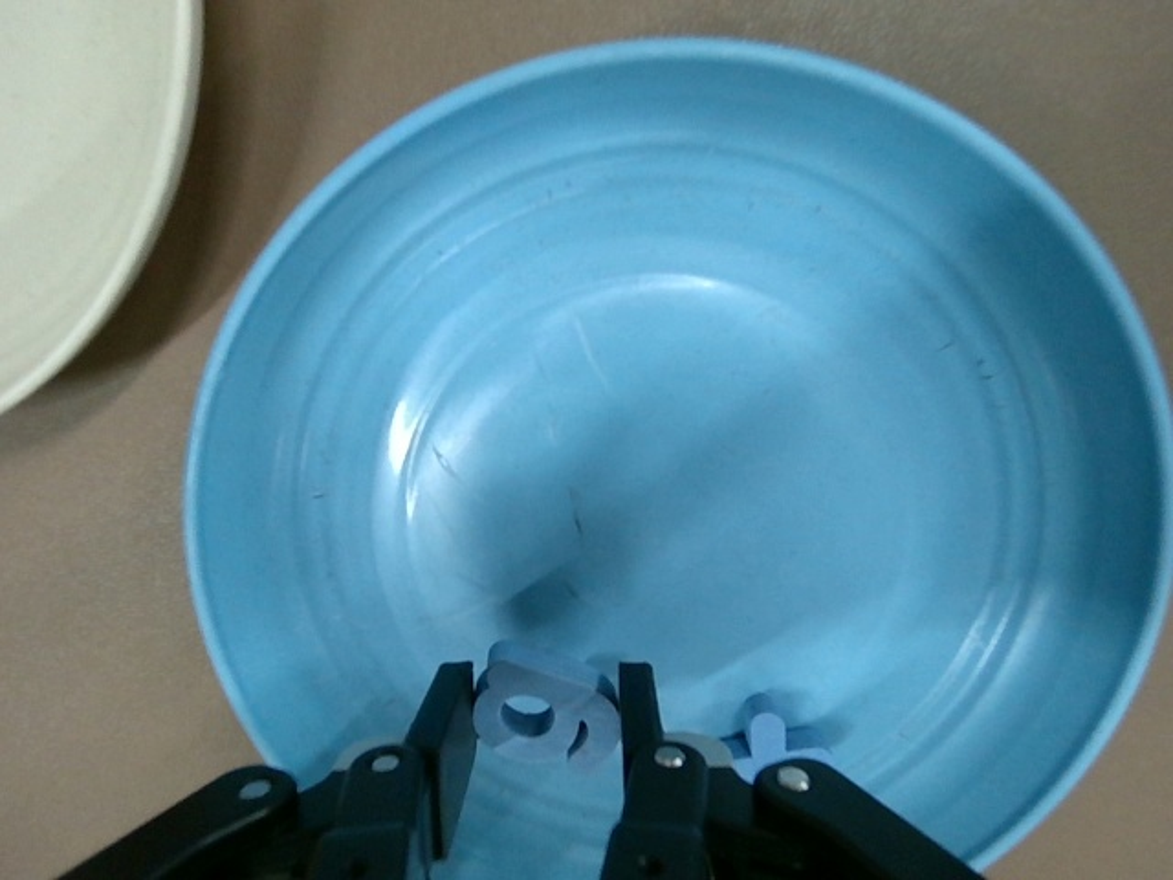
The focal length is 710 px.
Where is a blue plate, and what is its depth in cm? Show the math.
Pixel: (699, 358)
Edges: (659, 679), (738, 42)
Size in the image = √((738 − 659)² + (679 − 42)²) = 642 px
True size ≈ 14.0 cm
Distance from the camera = focal length × true size / size in the image = 710 × 14.0 / 642 = 15.5 cm
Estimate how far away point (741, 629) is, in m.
0.17
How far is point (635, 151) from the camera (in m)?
0.14
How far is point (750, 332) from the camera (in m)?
0.16
